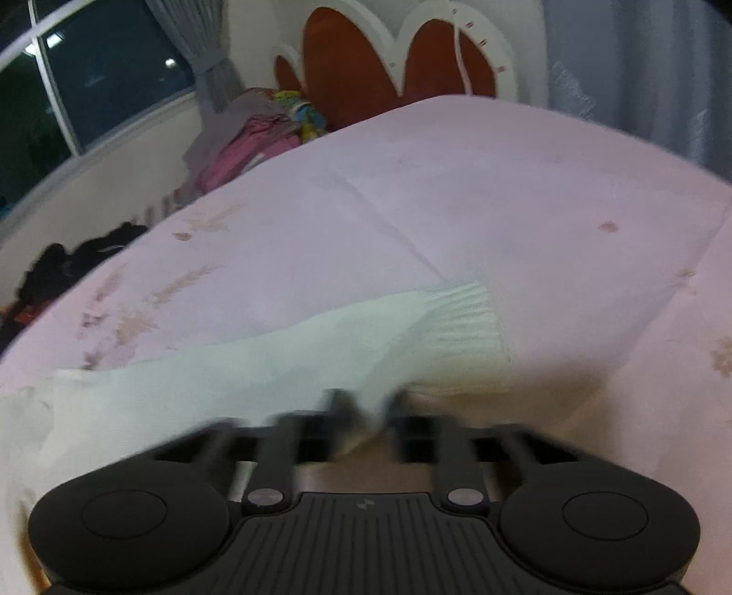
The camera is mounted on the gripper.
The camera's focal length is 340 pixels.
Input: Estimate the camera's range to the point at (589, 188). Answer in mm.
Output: 260 millimeters.
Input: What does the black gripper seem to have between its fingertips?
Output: A whitish fabric sleeve, near its cuff
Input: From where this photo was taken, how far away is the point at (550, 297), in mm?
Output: 192 millimeters.
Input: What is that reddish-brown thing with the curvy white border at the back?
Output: A headboard
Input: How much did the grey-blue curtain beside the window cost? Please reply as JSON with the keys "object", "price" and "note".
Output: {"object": "grey-blue curtain", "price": null, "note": "The price can't be told from the photo."}
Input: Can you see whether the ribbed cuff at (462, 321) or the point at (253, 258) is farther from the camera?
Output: The point at (253, 258).
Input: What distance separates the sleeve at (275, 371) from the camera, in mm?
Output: 200 millimeters.
